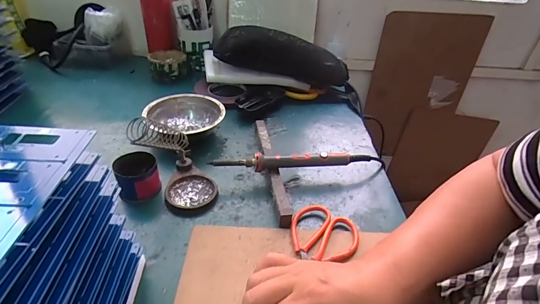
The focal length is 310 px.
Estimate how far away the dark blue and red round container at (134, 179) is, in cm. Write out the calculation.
Opposite edges: (130, 152), (144, 200)
True span ≈ 6.4 cm
Span in pixels = √((144 - 130)² + (200 - 152)²) = 50 px
Distance = focal length × true span / span in pixels = 310 × 6.4 / 50 = 39.7 cm
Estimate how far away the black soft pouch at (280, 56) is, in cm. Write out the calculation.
Opposite edges: (217, 41), (349, 76)
True span ≈ 27.5 cm
Span in pixels = √((349 - 217)² + (76 - 41)²) = 137 px
Distance = focal length × true span / span in pixels = 310 × 27.5 / 137 = 62.2 cm
